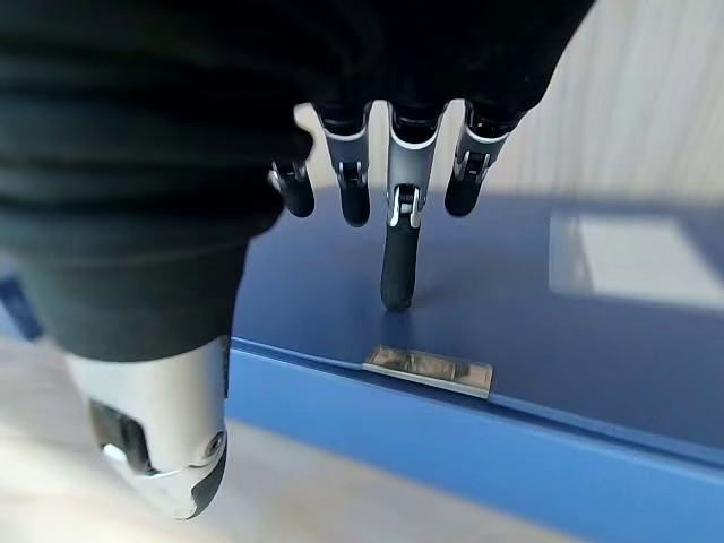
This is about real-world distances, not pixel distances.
How far is pixel (420, 132) from pixel (95, 387)?
100 mm
Which is nearer to us in this shot, pixel (200, 393) or pixel (471, 151)?
pixel (200, 393)
What's the depth of pixel (420, 132) in this frame?
104 mm
camera to pixel (95, 387) distance pls
65 mm
200 mm: is pixel (378, 468) farther than that from the camera?
no
